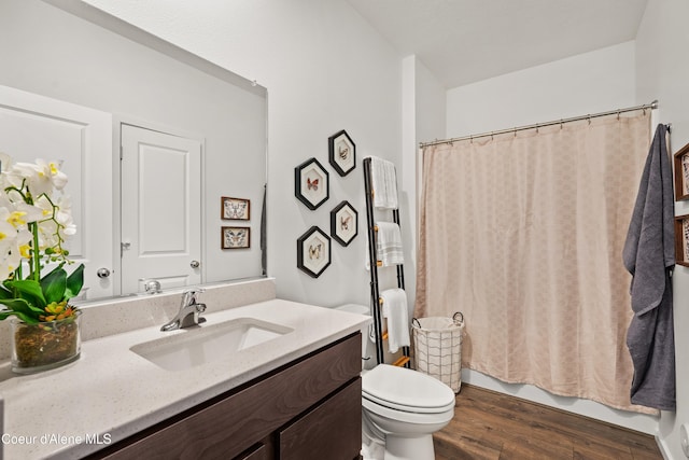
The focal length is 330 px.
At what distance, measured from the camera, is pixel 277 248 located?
5.09ft

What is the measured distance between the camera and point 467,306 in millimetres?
2473

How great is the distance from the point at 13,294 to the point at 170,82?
30.7 inches

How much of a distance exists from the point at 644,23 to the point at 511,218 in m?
1.42

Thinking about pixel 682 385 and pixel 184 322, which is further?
pixel 682 385

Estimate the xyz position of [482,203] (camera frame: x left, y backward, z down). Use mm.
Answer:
(-1006, -2434, -196)

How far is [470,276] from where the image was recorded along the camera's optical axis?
2.46 m

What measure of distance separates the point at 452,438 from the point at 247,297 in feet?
4.61

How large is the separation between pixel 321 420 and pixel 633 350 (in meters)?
1.70

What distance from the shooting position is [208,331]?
1071 mm

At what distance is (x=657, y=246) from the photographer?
1623 millimetres

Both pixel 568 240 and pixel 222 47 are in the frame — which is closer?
pixel 222 47

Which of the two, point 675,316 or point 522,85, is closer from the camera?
point 675,316

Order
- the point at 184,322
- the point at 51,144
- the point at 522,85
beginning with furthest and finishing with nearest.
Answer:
1. the point at 522,85
2. the point at 184,322
3. the point at 51,144

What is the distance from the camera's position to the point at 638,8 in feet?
6.71

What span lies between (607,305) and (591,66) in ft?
5.91

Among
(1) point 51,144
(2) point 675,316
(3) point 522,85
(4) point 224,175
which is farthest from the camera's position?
(3) point 522,85

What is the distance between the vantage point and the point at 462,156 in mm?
2510

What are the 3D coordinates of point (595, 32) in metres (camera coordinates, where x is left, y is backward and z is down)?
(-1.73, -2.31, -1.36)

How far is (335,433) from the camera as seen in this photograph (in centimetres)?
100

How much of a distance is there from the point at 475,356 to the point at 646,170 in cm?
155

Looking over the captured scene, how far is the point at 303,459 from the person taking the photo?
87 cm

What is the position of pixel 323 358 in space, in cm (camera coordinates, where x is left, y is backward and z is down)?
(6, -96, 37)
